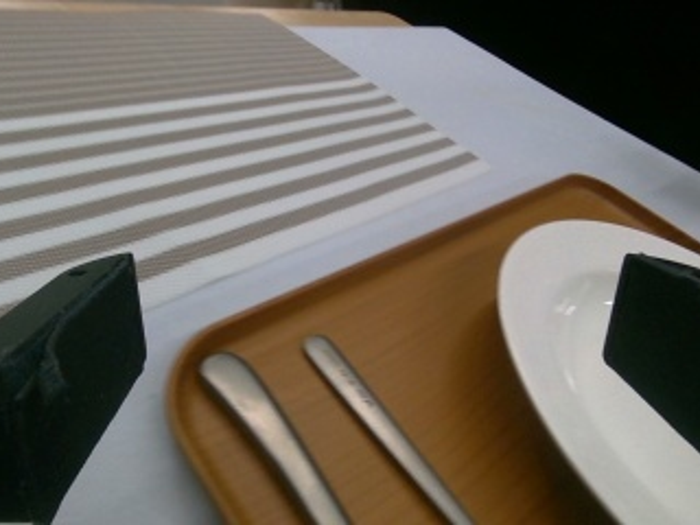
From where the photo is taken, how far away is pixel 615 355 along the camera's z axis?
9.7 cm

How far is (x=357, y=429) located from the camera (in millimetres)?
176

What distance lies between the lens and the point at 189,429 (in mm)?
153

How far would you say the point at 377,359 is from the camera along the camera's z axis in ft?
0.663

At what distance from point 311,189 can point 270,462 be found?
0.562 feet

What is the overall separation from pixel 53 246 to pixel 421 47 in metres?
0.493

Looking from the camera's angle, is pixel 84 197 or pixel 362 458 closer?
pixel 362 458

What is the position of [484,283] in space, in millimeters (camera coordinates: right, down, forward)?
(73, 11, 263)

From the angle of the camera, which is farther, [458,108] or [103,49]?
[458,108]

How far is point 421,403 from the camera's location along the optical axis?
0.193 meters

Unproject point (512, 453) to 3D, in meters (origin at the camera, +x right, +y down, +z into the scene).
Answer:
(0.064, 0.075, 0.190)

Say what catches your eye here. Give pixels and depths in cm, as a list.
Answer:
- plate (582, 351): 24.1 cm
- fork (386, 421): 18.0 cm

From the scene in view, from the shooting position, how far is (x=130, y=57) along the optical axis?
0.332 m

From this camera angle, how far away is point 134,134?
268 mm

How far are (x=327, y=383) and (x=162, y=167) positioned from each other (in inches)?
6.05

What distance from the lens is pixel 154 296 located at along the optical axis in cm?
19.3

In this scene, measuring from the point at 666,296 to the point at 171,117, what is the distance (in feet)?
0.930
